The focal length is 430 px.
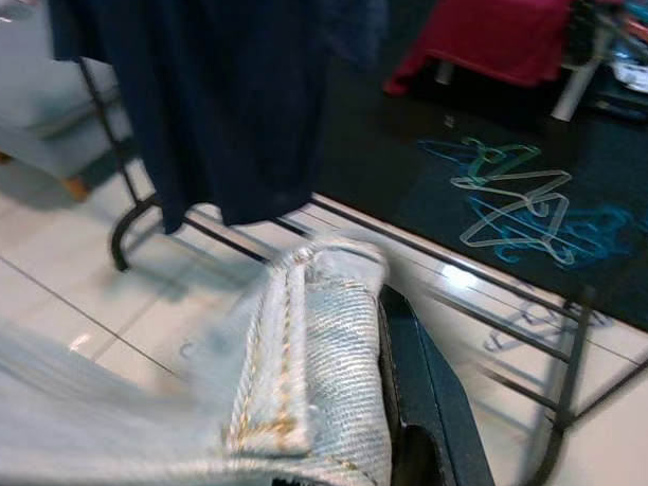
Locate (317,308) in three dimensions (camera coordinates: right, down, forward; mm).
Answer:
(-1, 12, 77)

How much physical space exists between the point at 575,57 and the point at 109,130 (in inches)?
46.90

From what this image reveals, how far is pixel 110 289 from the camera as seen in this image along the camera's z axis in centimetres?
102.6

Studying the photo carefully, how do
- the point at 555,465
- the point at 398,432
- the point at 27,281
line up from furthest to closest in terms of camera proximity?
the point at 27,281, the point at 555,465, the point at 398,432

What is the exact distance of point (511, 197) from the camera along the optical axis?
4.200ft

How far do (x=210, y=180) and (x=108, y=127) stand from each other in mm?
297

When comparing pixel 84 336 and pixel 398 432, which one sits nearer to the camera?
pixel 398 432

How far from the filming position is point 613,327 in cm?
101.4

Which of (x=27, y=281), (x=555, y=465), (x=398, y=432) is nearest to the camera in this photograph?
(x=398, y=432)

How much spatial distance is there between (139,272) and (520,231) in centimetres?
101.1

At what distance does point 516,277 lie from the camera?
109.5 centimetres

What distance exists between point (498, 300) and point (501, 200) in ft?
1.175

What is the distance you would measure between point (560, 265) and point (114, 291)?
3.663ft

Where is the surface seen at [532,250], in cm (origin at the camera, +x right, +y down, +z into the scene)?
(55.5, 2.0, 114.9)

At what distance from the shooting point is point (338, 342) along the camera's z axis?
0.077 metres

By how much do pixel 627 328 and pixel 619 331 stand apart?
0.024 m

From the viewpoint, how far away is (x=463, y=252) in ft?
3.750

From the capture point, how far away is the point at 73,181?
1147 millimetres

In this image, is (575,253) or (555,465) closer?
(555,465)

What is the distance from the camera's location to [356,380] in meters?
0.076

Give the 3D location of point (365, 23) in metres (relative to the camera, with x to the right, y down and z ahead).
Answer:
(0.056, -0.296, 0.577)

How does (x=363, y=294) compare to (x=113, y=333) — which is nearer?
(x=363, y=294)

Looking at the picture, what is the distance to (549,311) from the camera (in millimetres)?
1032
